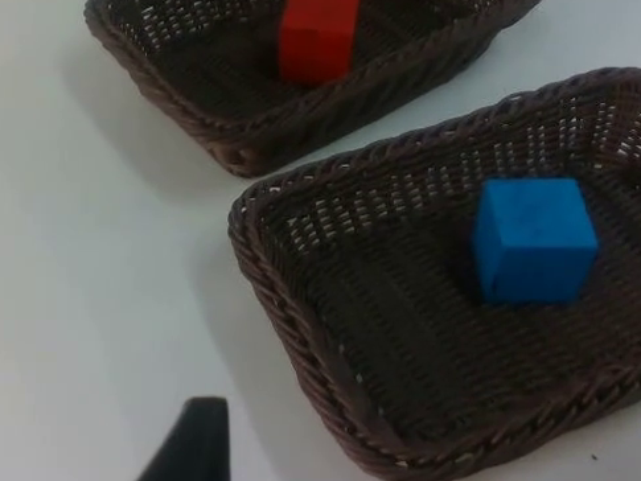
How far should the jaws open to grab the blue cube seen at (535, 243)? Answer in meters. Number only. 0.067
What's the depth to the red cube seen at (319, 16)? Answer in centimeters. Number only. 54.8
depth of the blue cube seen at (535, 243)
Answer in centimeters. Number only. 42.2
